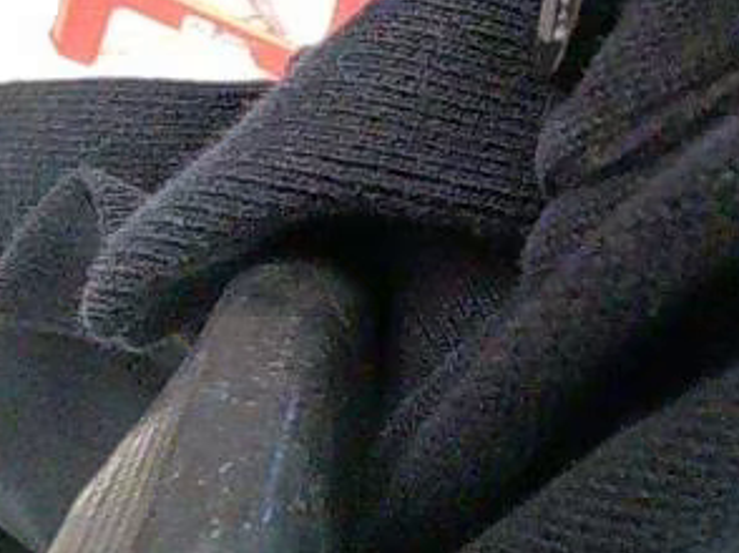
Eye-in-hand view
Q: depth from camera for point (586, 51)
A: 0.069 meters
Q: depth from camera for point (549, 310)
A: 0.067 meters
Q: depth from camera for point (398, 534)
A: 0.072 meters
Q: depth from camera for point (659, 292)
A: 0.059 meters
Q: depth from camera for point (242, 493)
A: 0.060 meters
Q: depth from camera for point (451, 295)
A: 0.084 meters
